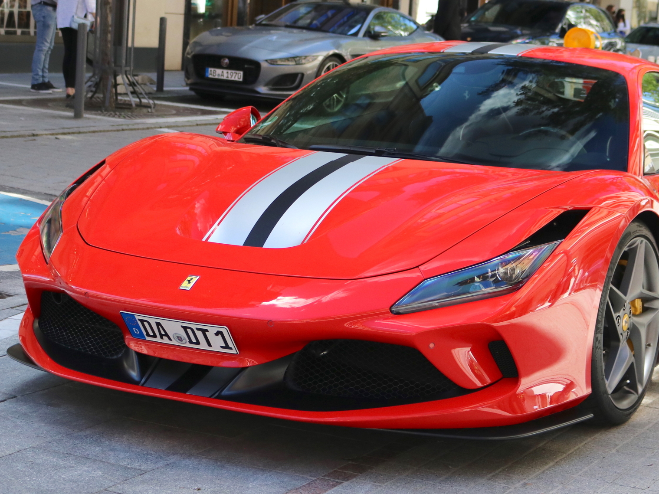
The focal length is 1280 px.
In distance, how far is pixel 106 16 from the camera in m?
14.3

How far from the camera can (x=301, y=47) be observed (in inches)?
616

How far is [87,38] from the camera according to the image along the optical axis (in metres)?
16.0

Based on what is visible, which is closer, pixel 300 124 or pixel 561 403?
pixel 561 403

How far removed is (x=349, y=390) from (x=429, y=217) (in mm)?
611

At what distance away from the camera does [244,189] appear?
13.9ft

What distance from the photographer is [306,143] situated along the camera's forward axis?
4.85m

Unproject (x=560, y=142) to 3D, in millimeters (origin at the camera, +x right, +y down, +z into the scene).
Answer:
(864, -391, 4726)

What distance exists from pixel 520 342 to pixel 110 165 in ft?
5.67

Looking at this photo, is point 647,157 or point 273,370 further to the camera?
point 647,157

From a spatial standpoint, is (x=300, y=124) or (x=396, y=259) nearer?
(x=396, y=259)

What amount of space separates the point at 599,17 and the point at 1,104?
1058cm

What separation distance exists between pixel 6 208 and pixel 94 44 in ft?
25.5

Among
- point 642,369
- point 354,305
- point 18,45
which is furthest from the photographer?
point 18,45

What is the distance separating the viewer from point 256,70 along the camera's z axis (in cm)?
1518

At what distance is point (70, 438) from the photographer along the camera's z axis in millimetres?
3949

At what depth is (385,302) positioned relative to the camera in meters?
3.67

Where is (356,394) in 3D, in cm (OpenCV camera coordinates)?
(8, 44, 378)

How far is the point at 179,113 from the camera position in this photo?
1463cm

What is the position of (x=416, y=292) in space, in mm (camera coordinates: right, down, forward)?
(253, 132, 3697)

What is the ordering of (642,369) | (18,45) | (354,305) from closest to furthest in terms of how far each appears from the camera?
(354,305) → (642,369) → (18,45)

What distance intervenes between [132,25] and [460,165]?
37.9ft

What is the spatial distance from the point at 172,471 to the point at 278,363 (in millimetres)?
433
